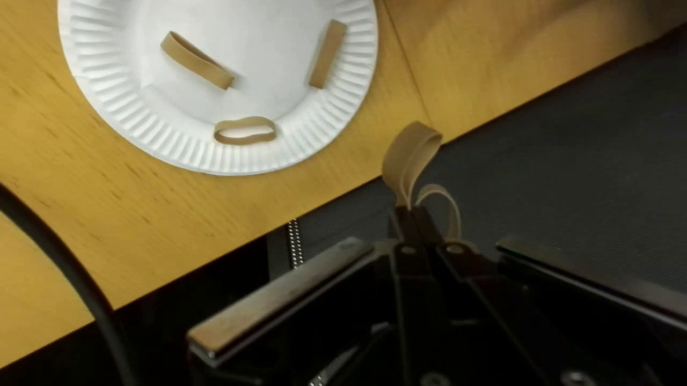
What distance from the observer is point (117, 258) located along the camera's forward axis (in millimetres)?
430

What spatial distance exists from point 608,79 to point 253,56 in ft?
1.118

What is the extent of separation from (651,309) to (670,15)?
39.9 centimetres

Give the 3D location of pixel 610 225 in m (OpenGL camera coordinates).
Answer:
(0.235, -0.028, -0.346)

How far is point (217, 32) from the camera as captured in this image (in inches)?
11.70

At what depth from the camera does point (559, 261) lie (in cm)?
11.3

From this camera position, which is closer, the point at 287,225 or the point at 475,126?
the point at 475,126

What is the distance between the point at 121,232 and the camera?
1.338ft

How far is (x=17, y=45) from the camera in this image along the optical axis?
280 mm

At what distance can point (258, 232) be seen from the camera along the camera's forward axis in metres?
0.446

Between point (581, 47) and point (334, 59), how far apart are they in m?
0.233

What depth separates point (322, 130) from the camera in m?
0.359

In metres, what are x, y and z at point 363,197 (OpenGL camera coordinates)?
(0.022, -0.004, -0.432)

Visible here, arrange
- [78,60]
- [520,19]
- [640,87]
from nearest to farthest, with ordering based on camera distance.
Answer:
[78,60], [520,19], [640,87]

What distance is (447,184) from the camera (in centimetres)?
42.3

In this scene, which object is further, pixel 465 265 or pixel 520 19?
pixel 520 19

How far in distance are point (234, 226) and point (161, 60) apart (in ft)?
0.625
